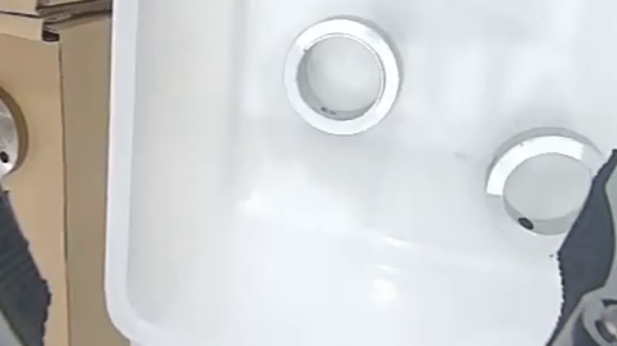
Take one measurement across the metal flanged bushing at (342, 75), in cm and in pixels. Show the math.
Actual span: about 4.9 cm
Edges: (284, 83), (399, 68)
Span in the image = sqrt((399 - 284)^2 + (83 - 68)^2) = 116 px
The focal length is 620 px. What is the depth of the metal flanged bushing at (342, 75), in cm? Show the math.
Depth = focal length * actual span / span in the image = 620 * 4.9 / 116 = 26.2 cm
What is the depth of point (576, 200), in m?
0.254
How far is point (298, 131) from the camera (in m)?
0.285
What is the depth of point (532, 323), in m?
0.278
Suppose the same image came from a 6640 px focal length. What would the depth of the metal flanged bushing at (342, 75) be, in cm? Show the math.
Depth = focal length * actual span / span in the image = 6640 * 4.9 / 116 = 280.5 cm
